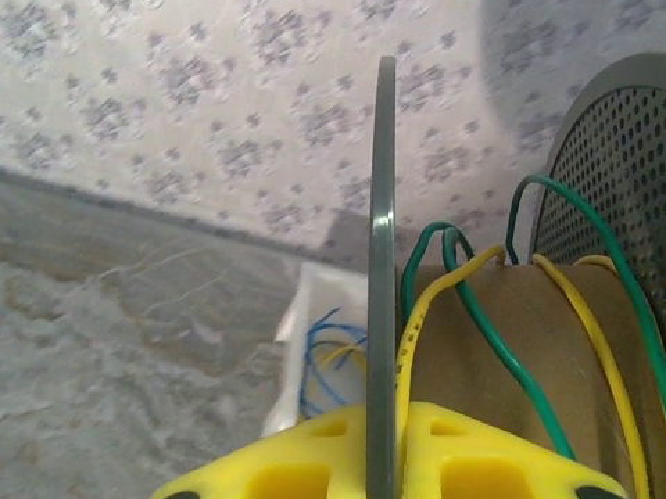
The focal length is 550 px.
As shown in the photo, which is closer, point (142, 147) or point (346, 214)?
point (142, 147)

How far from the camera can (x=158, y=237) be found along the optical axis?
1.770 feet

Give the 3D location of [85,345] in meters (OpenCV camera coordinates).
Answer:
(-0.199, 0.077, 0.456)

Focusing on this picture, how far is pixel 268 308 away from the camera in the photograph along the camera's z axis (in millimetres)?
533

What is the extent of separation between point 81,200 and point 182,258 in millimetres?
111

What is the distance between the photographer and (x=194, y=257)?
54.0 centimetres

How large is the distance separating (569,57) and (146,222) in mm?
409

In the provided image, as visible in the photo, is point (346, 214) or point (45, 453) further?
point (346, 214)

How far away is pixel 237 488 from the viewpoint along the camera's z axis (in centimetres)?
6.7

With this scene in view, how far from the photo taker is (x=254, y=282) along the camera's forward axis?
546mm

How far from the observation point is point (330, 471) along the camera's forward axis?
0.07 m

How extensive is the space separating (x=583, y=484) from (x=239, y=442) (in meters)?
0.42

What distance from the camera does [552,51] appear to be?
1.308 ft

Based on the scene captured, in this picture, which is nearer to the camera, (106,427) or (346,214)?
(106,427)

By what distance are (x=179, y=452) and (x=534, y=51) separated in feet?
1.35

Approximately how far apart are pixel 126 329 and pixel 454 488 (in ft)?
1.46

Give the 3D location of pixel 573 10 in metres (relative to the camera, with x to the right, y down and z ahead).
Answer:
(0.173, -0.173, 0.372)

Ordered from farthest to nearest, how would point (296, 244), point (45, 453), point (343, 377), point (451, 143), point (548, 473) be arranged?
point (296, 244), point (343, 377), point (451, 143), point (45, 453), point (548, 473)

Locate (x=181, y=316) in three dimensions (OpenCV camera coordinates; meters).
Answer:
(-0.134, 0.059, 0.498)

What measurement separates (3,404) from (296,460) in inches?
16.53

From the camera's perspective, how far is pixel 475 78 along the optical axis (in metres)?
0.42

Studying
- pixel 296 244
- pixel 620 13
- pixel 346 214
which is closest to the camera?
pixel 620 13

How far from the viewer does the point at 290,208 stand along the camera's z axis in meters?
0.55
